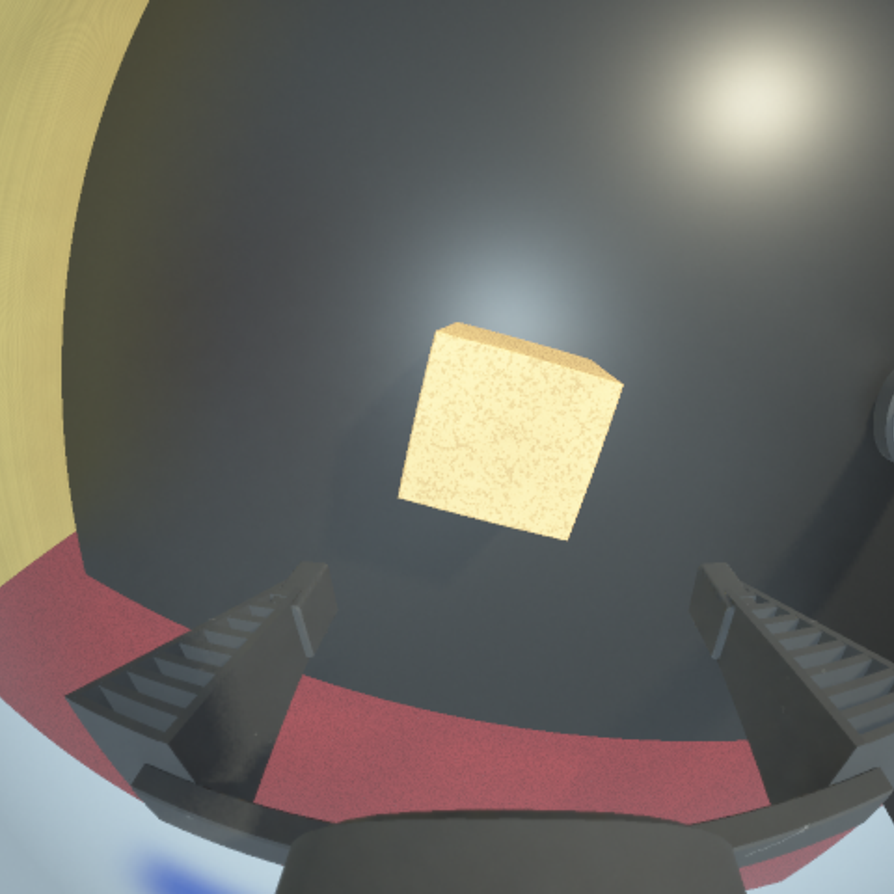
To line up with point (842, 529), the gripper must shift right.
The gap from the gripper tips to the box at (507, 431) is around 11 cm.
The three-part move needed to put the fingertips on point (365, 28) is 10 cm left, 28 cm up and 20 cm forward.
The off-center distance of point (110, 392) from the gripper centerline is 35 cm left.
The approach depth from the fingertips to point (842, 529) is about 21 cm.
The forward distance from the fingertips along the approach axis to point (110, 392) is 20 cm.
